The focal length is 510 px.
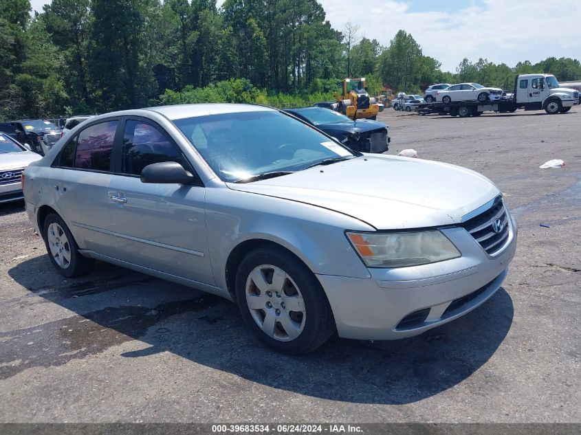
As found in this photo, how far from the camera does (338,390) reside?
2.95 m

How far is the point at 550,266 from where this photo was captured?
15.5 feet

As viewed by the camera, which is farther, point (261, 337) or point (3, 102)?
point (3, 102)

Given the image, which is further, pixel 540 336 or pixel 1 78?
pixel 1 78

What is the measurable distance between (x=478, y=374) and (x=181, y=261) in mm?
2219

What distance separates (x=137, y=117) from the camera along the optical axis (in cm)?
440

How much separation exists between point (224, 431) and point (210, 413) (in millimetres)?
189

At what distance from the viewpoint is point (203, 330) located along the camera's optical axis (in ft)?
12.7

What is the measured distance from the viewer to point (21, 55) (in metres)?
48.8

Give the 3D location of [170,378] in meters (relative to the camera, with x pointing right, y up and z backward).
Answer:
(-0.75, -1.02, -3.22)

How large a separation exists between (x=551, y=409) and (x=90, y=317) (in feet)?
11.3

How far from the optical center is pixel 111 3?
59.0 meters

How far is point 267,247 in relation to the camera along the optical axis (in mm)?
3307

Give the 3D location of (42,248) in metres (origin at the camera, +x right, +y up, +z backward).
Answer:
(-3.23, -0.40, -6.67)

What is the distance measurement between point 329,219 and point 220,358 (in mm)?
1241

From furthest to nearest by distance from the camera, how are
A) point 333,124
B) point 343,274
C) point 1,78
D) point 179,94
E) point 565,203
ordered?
point 179,94 → point 1,78 → point 333,124 → point 565,203 → point 343,274

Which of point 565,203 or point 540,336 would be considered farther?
point 565,203

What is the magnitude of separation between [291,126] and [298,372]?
7.57 feet

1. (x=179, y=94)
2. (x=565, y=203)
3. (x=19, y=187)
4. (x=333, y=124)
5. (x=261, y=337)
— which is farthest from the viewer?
(x=179, y=94)

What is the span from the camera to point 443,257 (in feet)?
9.71

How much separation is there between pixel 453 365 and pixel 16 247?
5909 mm

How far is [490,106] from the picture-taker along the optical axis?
33.6 metres

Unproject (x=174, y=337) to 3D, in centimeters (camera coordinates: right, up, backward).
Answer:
(-86, -89, -381)
